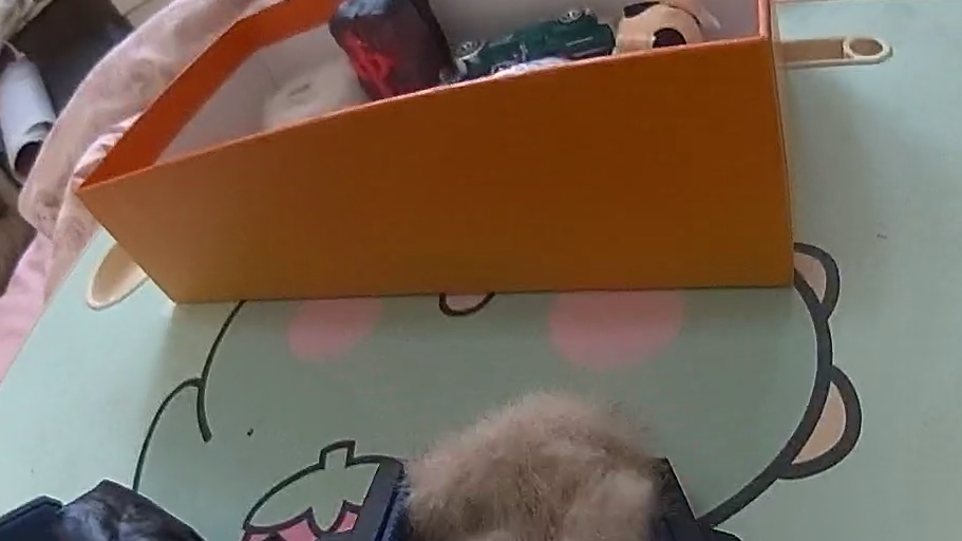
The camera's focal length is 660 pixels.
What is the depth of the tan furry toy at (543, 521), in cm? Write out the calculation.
Physical size ≈ 3.8 cm
Opposite edges: (409, 518), (649, 525)
Apparent size = √((649 - 409)² + (525 - 518)²) = 240 px
Distance from the camera = focal length × physical size / apparent size = 660 × 3.8 / 240 = 10.4 cm
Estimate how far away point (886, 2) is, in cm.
23.5
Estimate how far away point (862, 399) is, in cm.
13.8
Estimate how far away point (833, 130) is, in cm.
19.7
